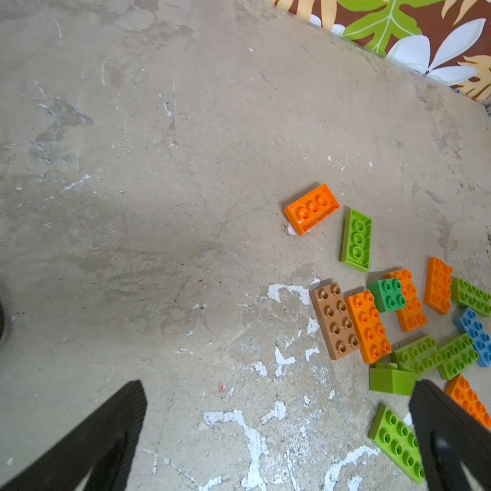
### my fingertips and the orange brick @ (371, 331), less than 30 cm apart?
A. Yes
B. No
A

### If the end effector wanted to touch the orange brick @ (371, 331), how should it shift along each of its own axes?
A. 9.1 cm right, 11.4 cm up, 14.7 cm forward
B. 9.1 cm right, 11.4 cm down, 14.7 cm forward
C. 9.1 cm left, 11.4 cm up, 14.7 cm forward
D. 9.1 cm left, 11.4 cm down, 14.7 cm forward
B

